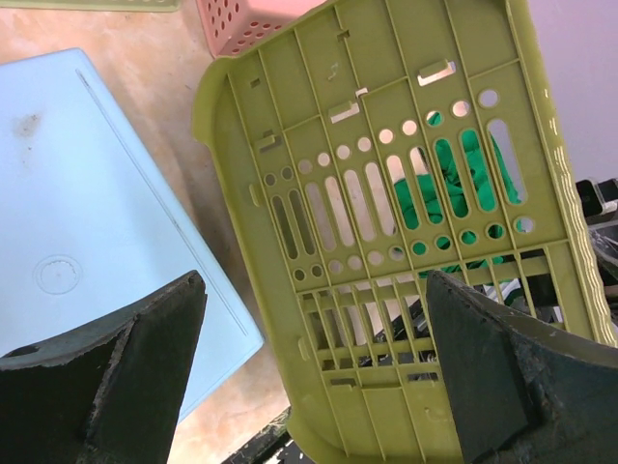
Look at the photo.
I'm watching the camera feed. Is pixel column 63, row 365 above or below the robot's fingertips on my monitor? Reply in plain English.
Pixel column 63, row 365 appears below the robot's fingertips in the photo.

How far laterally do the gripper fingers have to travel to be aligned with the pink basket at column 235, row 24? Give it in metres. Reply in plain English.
Just about 0.084 meters to the left.

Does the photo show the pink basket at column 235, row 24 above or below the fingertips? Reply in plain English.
The pink basket at column 235, row 24 appears above the fingertips in the photo.

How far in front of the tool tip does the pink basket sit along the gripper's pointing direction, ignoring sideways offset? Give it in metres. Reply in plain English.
Roughly 0.320 meters ahead of the tips.

